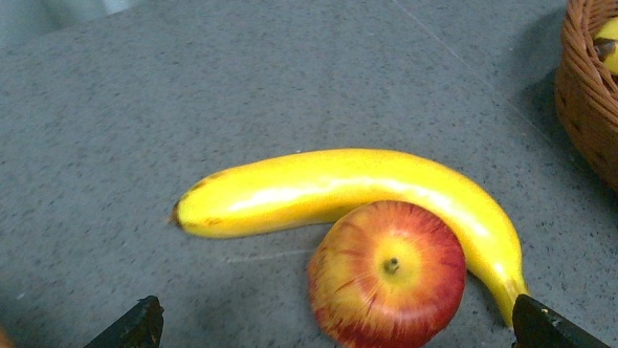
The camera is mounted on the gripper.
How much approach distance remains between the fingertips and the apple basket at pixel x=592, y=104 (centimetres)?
14.7 centimetres
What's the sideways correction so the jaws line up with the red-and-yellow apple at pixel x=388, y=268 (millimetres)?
30 millimetres right
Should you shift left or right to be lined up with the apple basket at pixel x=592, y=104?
Right
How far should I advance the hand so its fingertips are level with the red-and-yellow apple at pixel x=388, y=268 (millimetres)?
60 millimetres
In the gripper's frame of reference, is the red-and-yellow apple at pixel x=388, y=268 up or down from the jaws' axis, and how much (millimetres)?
35 millimetres down
